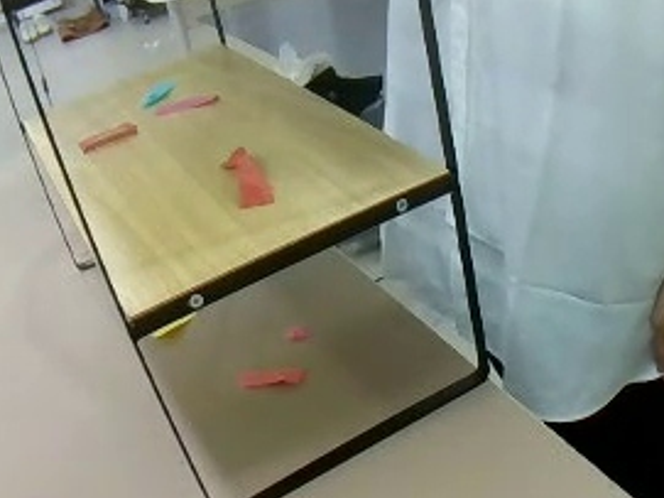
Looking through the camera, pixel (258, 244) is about 19.2 inches away.
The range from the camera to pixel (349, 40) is 138.6 inches.
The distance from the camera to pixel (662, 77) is 23.8 inches.
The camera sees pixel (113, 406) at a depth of 26.1 inches.
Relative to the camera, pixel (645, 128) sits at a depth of 24.7 inches.
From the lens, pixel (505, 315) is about 31.4 inches away.
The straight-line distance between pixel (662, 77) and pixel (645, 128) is 1.7 inches.
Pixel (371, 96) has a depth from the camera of 92.8 inches.
